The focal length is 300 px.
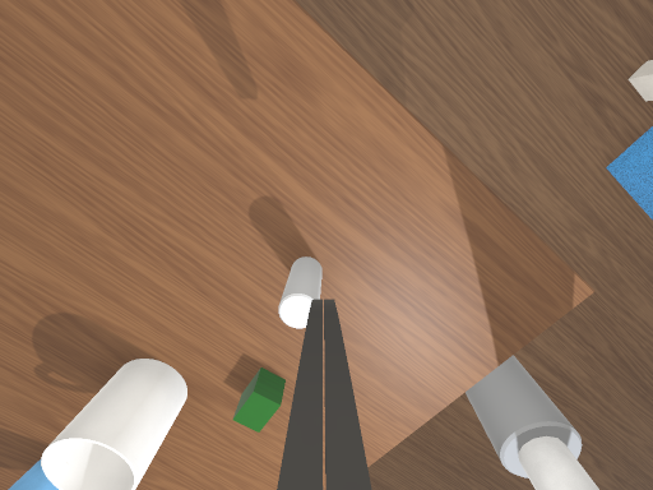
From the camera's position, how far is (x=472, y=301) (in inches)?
11.84

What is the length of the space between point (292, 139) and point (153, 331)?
0.25m

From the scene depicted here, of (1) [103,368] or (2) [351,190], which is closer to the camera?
(2) [351,190]

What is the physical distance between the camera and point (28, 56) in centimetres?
23.7

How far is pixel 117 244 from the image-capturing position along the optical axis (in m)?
0.29

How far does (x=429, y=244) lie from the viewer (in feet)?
0.92

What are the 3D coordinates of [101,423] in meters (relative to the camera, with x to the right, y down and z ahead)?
(-0.194, 0.153, 0.259)

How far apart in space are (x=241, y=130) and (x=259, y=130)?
1.5 centimetres

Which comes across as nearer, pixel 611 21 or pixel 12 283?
pixel 12 283

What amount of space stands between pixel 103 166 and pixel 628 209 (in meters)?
1.53

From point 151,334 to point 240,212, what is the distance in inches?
6.85

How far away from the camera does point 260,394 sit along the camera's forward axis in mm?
303

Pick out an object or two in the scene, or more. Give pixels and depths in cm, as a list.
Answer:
- block [260, 400]: 30.5 cm
- mug [117, 426]: 26.1 cm
- cylinder [300, 291]: 22.2 cm

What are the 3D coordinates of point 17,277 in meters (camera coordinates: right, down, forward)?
(-0.312, 0.033, 0.303)

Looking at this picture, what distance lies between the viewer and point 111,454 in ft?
1.01

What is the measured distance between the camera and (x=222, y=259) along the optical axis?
11.48 inches

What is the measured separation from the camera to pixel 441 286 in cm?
29.6
